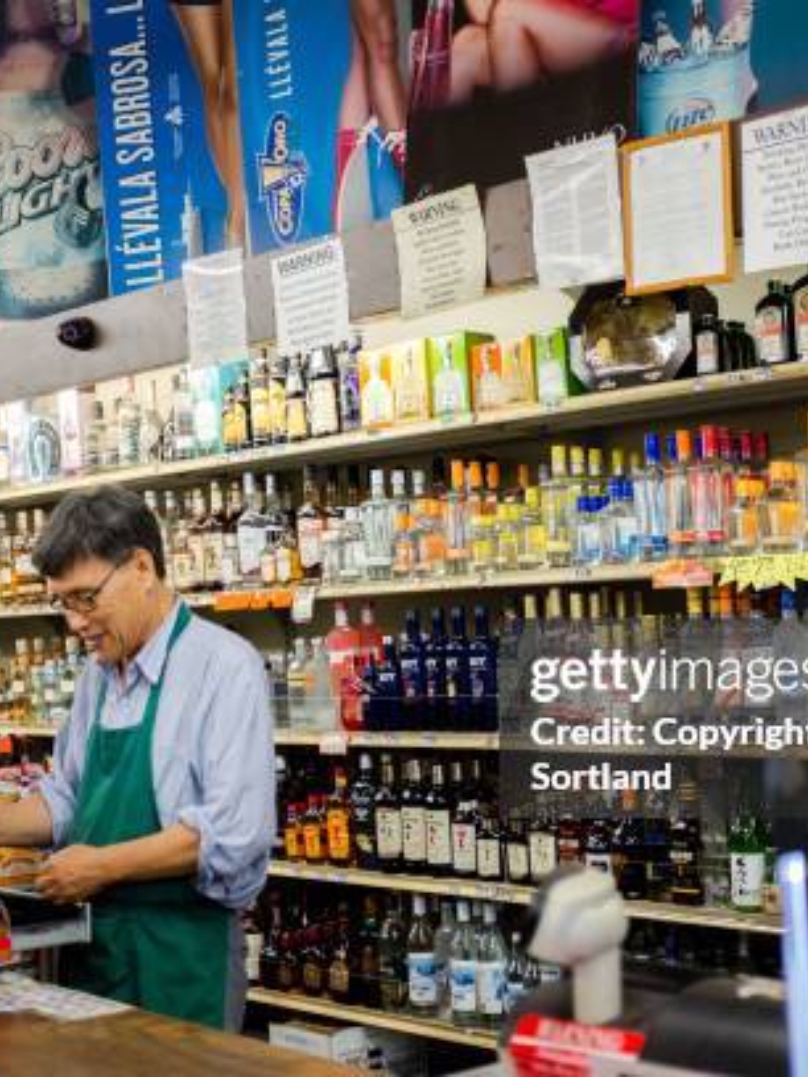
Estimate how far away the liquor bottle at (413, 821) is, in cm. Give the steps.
Opposite edges: (413, 757), (413, 870)
Real size ~ 33.8 cm
Size in pixels = 870 - 757 = 113 px
Focal length ~ 1450 px
Depth = focal length * real size / size in pixels = 1450 * 33.8 / 113 = 433.7 cm
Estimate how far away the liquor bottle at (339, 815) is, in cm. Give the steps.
Opposite edges: (337, 765), (341, 865)
Real size ~ 31.5 cm
Size in pixels = sqrt((341 - 337)**2 + (865 - 765)**2) = 100 px
Depth = focal length * real size / size in pixels = 1450 * 31.5 / 100 = 456.8 cm
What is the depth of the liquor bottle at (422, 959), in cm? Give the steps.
Opposite edges: (418, 894), (425, 1010)
Real size ~ 34.2 cm
Size in pixels = sqrt((425 - 418)**2 + (1010 - 894)**2) = 116 px
Depth = focal length * real size / size in pixels = 1450 * 34.2 / 116 = 427.5 cm
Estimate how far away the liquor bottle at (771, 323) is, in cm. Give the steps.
Opposite edges: (771, 280), (774, 364)
Real size ~ 20.4 cm
Size in pixels = sqrt((774 - 771)**2 + (364 - 280)**2) = 84 px
Depth = focal length * real size / size in pixels = 1450 * 20.4 / 84 = 352.1 cm
